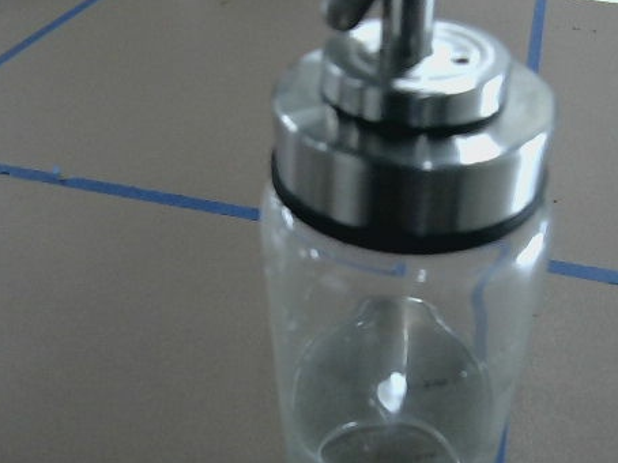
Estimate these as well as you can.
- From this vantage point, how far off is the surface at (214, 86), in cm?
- 47.3 cm
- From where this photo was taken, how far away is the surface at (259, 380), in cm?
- 26.8 cm
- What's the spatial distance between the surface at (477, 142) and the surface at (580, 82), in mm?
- 427 mm
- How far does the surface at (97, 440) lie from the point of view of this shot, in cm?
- 24.9 cm
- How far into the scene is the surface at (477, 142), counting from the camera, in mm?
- 100 mm
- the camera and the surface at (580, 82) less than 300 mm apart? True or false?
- false
